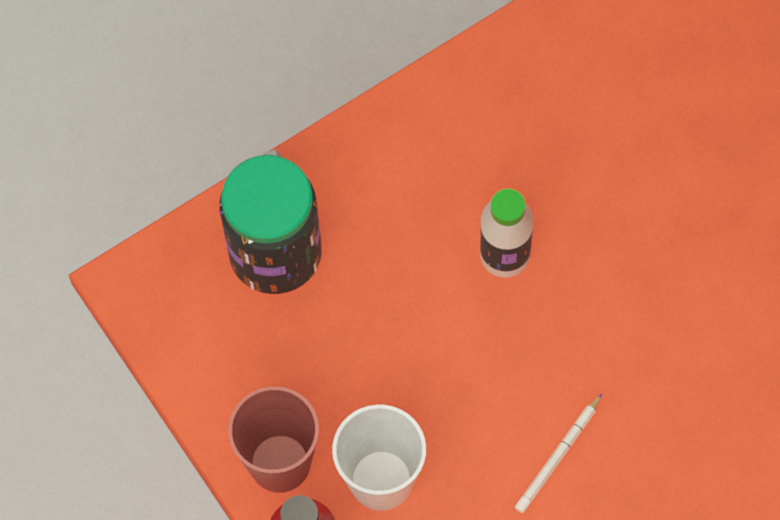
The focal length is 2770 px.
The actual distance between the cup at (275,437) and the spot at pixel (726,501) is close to 0.40 metres.
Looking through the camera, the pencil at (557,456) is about 2.42 metres away.
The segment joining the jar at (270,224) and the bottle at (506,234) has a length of 0.21 metres.
